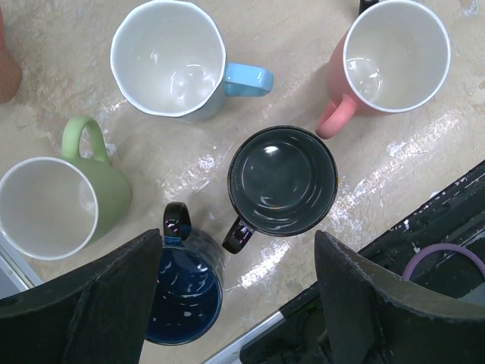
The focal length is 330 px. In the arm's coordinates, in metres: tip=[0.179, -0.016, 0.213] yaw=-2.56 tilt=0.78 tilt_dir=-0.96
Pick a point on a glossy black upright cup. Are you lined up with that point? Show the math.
Glossy black upright cup: at (282, 180)
Where the gripper would land if lowered vertically: (249, 203)
Offset right in the picture ≈ 0.030 m
Offset up in the picture ≈ 0.018 m
Picture right, in the arm's axes = (cos(yaw), sin(yaw)) = (cos(-2.56), sin(-2.56)) = (-0.836, -0.549)
Picture up, in the arm's axes = (-sin(yaw), cos(yaw)) = (0.549, -0.836)
Move = offset right × picture right + offset up × picture up = 0.030 × (-0.836, -0.549) + 0.018 × (0.549, -0.836) = (-0.015, -0.032) m
Goal = tip + move = (0.179, -0.016) + (-0.015, -0.032) = (0.164, -0.048) m
Length of the move = √((-0.015)² + (-0.032)²) = 0.035 m
Lined up (within 0.02 m)? 0.035 ≥ 0.02, so no
